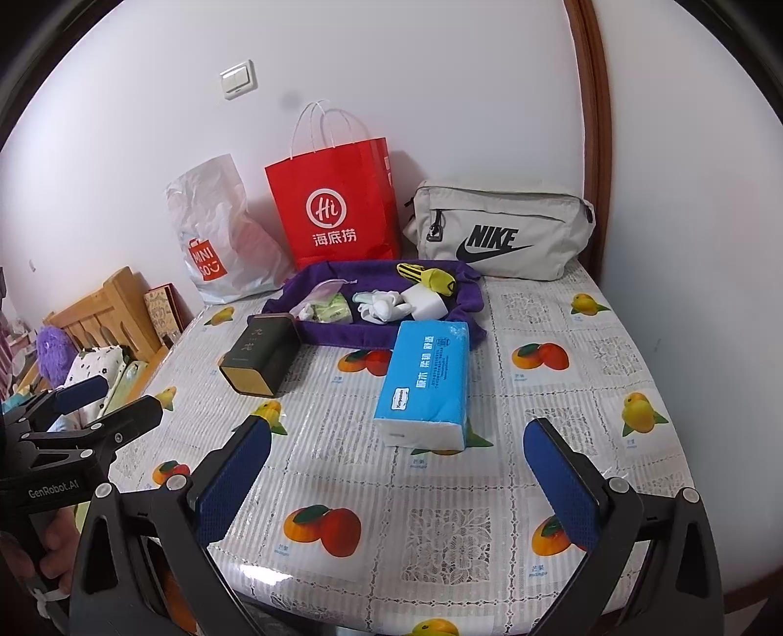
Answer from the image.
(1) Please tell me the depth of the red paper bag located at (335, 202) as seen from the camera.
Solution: 53.5cm
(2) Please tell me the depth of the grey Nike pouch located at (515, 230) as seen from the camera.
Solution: 49.5cm
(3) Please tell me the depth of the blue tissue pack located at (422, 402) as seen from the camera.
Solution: 28.8cm
